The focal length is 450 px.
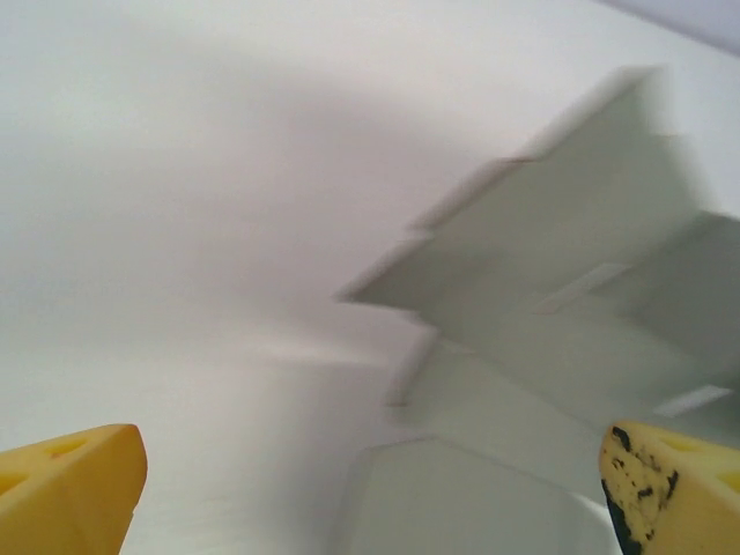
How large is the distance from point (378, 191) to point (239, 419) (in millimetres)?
161

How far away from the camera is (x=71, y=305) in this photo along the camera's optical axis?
0.209 metres

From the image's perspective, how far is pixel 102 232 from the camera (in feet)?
0.736

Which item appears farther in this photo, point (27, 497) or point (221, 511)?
point (221, 511)

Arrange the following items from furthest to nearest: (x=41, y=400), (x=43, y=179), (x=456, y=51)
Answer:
1. (x=456, y=51)
2. (x=43, y=179)
3. (x=41, y=400)

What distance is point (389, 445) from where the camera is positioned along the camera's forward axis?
0.244m

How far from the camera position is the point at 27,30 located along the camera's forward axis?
243mm

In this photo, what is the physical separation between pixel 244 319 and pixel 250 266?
30 mm

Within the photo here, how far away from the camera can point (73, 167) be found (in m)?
0.229

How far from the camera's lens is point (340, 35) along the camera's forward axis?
327 mm

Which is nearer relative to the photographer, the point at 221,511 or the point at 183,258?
the point at 221,511

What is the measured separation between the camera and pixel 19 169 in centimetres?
22.0

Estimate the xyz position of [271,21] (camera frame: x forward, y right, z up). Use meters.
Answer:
(0.307, -0.065, 0.175)

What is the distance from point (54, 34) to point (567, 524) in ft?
1.331

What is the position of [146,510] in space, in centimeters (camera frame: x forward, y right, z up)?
(19.5, -9.5, -10.1)

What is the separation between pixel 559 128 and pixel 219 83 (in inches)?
10.91

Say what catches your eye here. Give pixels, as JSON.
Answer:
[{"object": "blurred paper box", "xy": [555, 301]}]

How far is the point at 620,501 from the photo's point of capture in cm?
8.4
